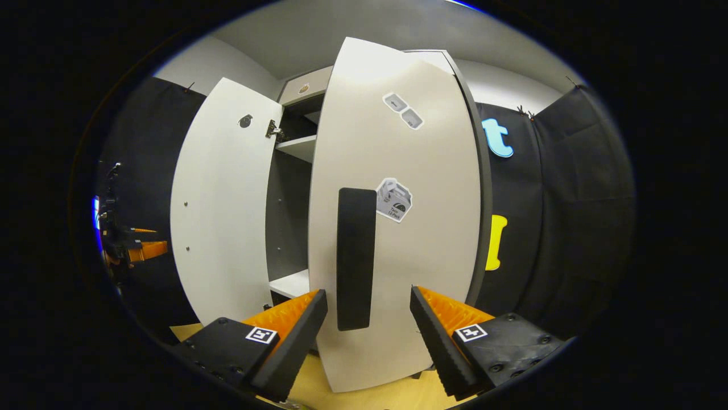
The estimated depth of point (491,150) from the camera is 74.9 centimetres.
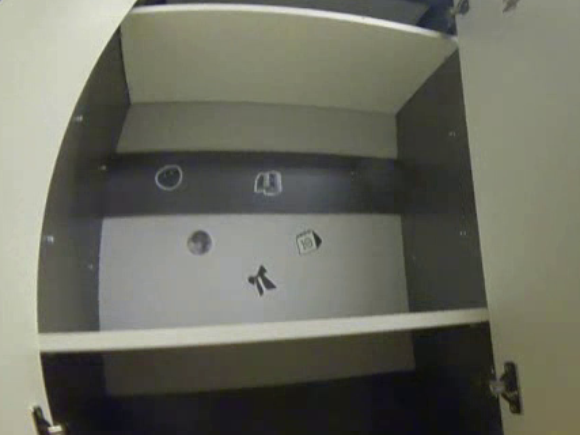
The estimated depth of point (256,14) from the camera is 55.7 centimetres.
